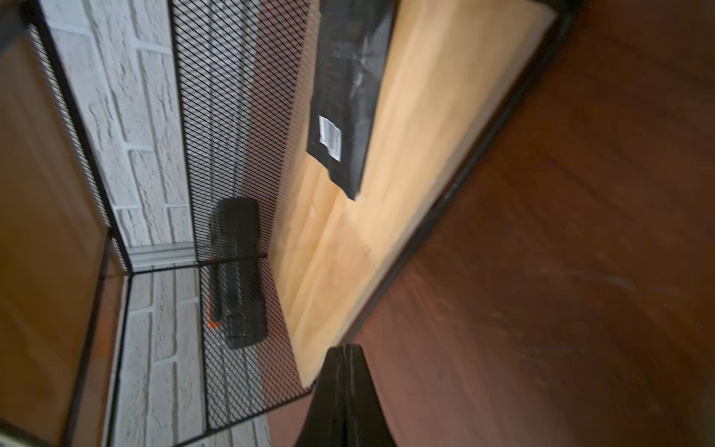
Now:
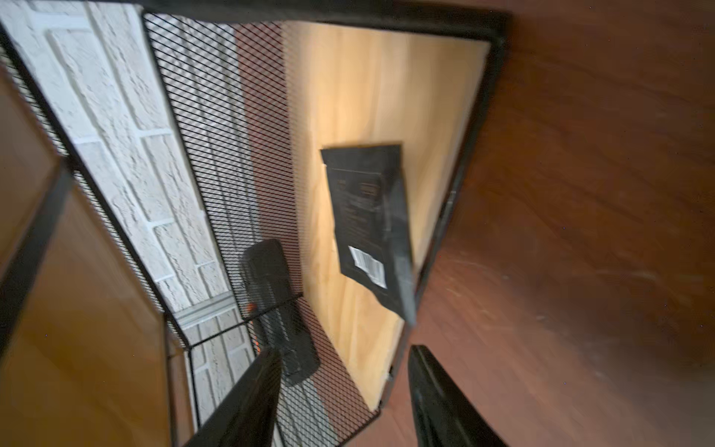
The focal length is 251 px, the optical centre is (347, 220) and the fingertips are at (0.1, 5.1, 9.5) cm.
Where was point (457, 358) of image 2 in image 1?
[402, 347]
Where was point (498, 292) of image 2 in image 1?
[459, 282]
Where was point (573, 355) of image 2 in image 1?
[519, 359]
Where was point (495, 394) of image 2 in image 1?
[430, 388]
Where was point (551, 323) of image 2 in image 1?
[507, 322]
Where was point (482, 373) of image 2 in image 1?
[423, 364]
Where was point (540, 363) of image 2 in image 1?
[481, 361]
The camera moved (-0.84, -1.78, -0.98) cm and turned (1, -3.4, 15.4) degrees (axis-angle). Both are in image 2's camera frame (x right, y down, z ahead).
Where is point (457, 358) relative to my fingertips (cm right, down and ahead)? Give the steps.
In image 1: (402, 347)
Lens distortion: small
With the camera's turn undone = (402, 347) rotated by (-1, 3.4, -15.4) degrees = (452, 333)
Disparity in y = 333 - 358 = -25 px
Pixels from centre = 333 - 220 = 113 px
Depth = (focal length * move down - pixels from centre * move ahead) / disparity = (251 * (-1.78) - 113 * (-0.98)) / (-25) = (-446.78 - (-110.74)) / (-25) = -336.04 / (-25) = 13.4 cm
Right of the camera ≈ 5.9 cm
Down from the camera ≈ 6.9 cm
Offset = (right, down, depth) - fingertips = (5.9, 6.9, 13.4) - (0.1, 5.1, 9.5) = (5.8, 1.8, 3.9) cm
If I closed now, would that point be between the fingertips? no
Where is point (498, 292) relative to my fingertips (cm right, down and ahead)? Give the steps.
In image 1: (459, 282)
Lens distortion: small
With the camera's turn undone = (459, 282) rotated by (-1, 3.4, -15.4) degrees = (491, 253)
Disparity in y = 253 - 292 = -39 px
Pixels from centre = 253 - 220 = 33 px
Depth = (focal length * move down - pixels from centre * move ahead) / disparity = (251 * (-1.78) - 33 * (-0.98)) / (-39) = (-446.78 - (-32.34)) / (-39) = -414.44 / (-39) = 10.6 cm
Right of the camera ≈ 6.4 cm
Down from the camera ≈ 2.8 cm
Offset = (right, down, depth) - fingertips = (6.4, 2.8, 10.6) - (0.1, 5.1, 9.5) = (6.3, -2.3, 1.1) cm
If I closed now, would that point be between the fingertips? no
